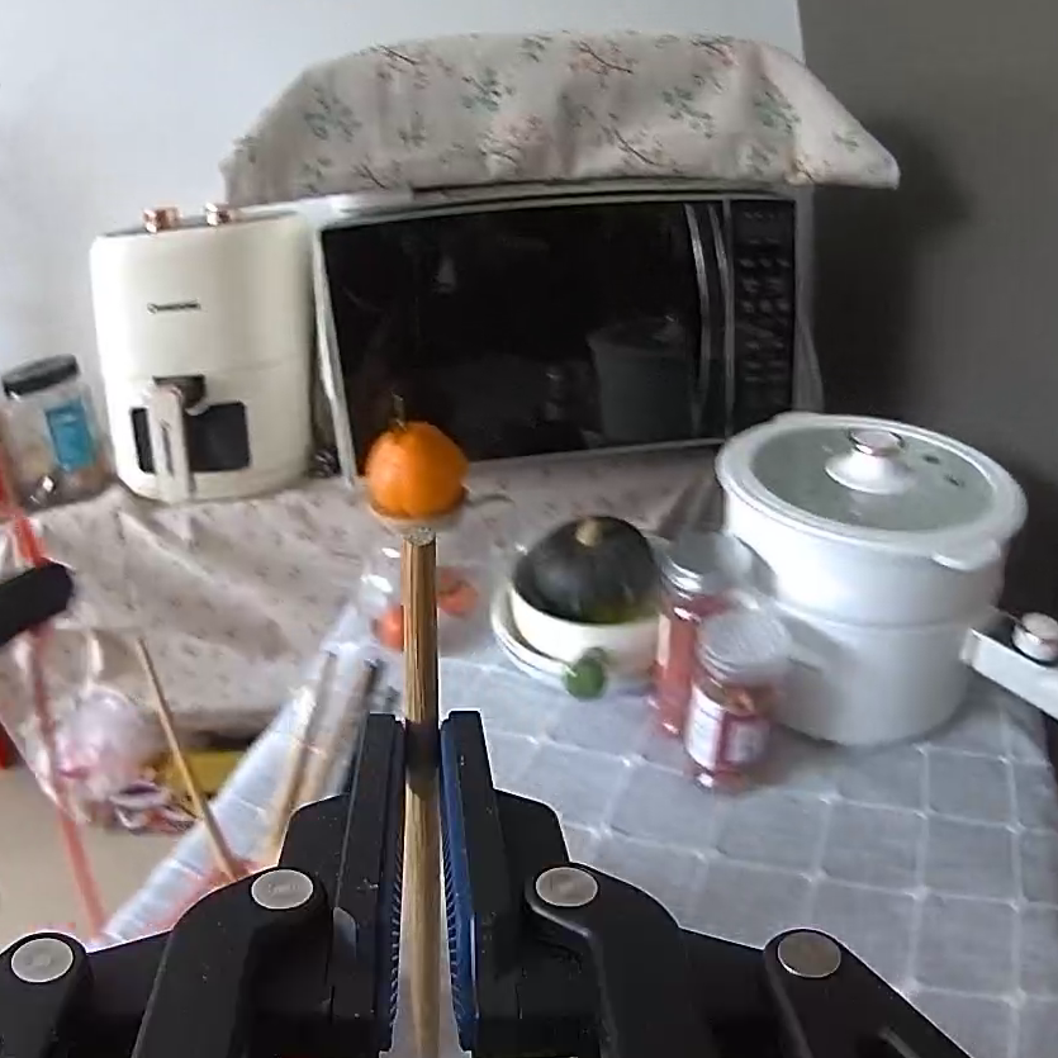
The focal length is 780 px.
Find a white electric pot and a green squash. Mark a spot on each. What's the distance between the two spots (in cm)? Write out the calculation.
White electric pot: at (881, 529), depth ≈ 43.3 cm
Green squash: at (593, 568), depth ≈ 59.0 cm
Gap in the image plane ≈ 16.1 cm
Depth gap = 59.0 − 43.3 = 15.7 cm
Total distance = √(gap in the image plane² + depth gap²) = √(16.1² + 15.7²) = 22.5 cm
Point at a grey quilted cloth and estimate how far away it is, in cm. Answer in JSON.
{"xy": [930, 854], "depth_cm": 39.6}
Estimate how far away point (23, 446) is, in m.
0.786
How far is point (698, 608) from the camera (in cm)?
48.3
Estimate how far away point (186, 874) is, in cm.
47.1
